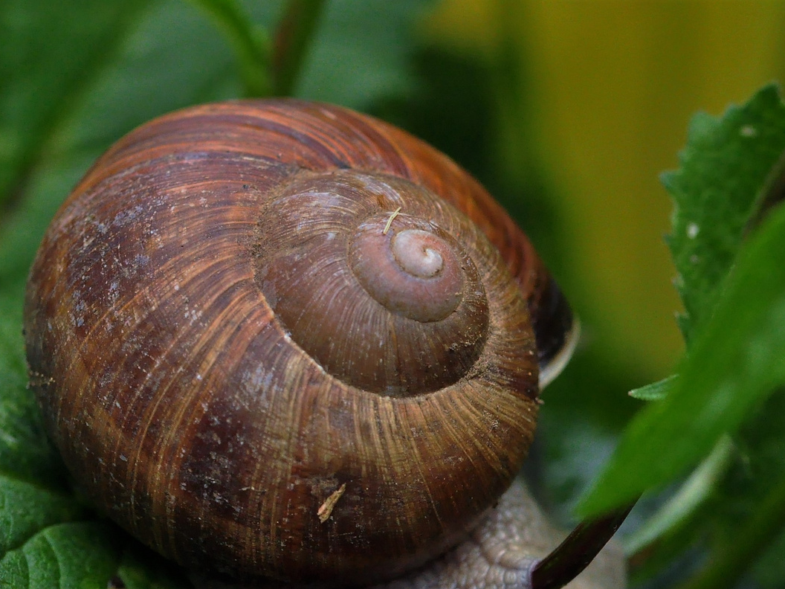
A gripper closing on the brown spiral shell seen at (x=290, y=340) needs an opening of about 3.7 cm.
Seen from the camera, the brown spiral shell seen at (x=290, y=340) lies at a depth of 11.9 cm.
